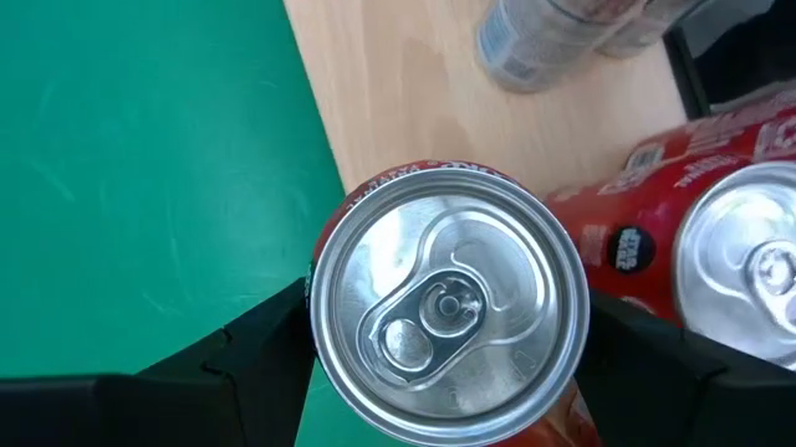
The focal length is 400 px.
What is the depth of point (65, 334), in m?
0.229
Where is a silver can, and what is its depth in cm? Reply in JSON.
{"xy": [734, 260], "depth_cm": 9.2}
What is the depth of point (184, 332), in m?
0.235
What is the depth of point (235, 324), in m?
0.078
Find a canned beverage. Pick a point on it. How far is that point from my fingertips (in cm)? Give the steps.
Where the fingertips would meet: pixel (439, 297), depth ≈ 11.0 cm
Canned beverage: pixel (449, 292), depth ≈ 8.3 cm
Forward = object depth − fingertip depth = 8.3 − 11.0 = -2.7 cm
Right of the fingertips ≈ 0.0 cm
Down from the fingertips ≈ -0.6 cm
Distance = √(forward² + right² + down²) = √((-2.7)² + 0.0² + (-0.6)²) = 2.8 cm
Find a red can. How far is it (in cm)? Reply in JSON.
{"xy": [753, 130], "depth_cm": 14.0}
